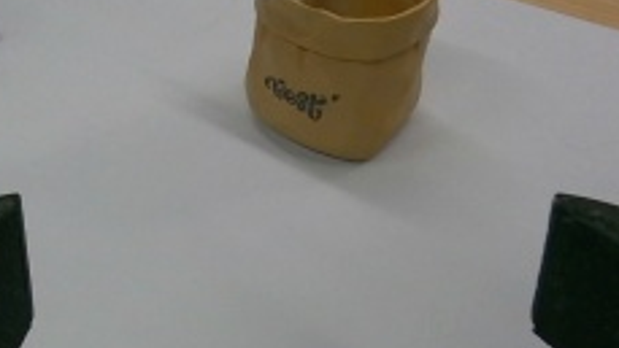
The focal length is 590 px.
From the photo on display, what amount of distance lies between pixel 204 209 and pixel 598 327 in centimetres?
19.1

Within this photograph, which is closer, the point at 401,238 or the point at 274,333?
the point at 274,333

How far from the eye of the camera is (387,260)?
0.244 meters

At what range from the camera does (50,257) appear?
236 millimetres

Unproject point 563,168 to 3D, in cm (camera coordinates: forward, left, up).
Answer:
(28.7, -11.5, 0.2)

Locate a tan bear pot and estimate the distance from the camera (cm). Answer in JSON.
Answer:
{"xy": [347, 49], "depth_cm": 23.8}

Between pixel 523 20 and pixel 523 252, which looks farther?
pixel 523 20

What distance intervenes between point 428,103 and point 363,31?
3.80 inches

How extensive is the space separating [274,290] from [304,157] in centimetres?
7.7

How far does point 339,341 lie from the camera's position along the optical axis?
217 mm

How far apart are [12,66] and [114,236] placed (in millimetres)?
157

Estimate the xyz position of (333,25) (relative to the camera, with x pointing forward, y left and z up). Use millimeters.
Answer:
(232, -9, 58)

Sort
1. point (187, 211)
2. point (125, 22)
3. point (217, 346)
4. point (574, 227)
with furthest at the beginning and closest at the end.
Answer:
point (125, 22) > point (187, 211) > point (217, 346) > point (574, 227)

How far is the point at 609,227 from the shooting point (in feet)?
0.290

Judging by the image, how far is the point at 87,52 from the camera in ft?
1.125

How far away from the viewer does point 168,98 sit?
12.37 inches

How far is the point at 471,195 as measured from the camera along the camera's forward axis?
0.890 feet

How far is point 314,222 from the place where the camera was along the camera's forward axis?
10.09 inches
